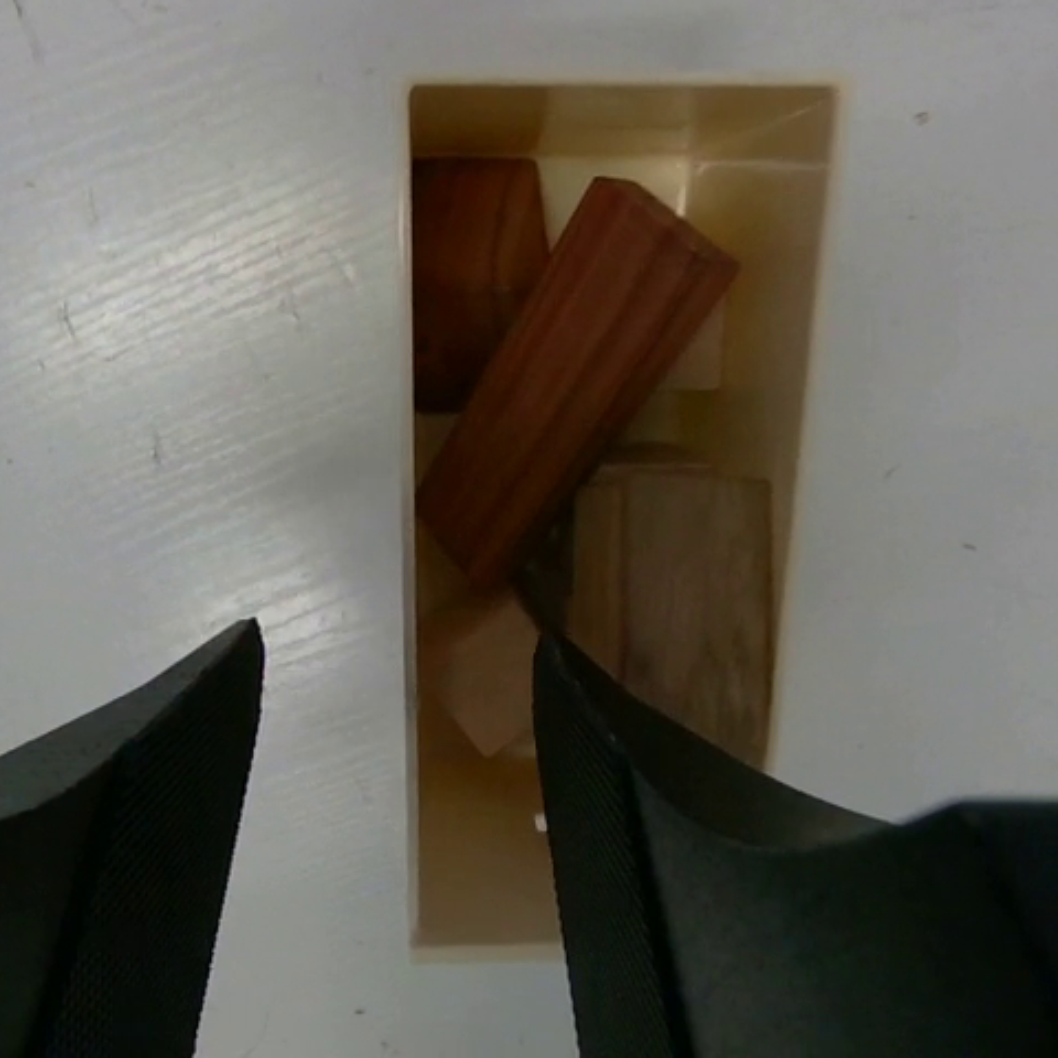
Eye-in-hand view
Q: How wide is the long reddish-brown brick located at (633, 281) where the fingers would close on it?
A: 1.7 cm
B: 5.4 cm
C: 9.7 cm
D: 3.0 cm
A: D: 3.0 cm
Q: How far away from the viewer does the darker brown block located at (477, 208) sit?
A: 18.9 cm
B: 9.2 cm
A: A: 18.9 cm
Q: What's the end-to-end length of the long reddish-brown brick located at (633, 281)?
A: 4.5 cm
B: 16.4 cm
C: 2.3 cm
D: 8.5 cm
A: D: 8.5 cm
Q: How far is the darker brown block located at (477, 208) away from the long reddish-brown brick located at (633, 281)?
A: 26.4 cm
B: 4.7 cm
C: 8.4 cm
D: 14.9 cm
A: B: 4.7 cm
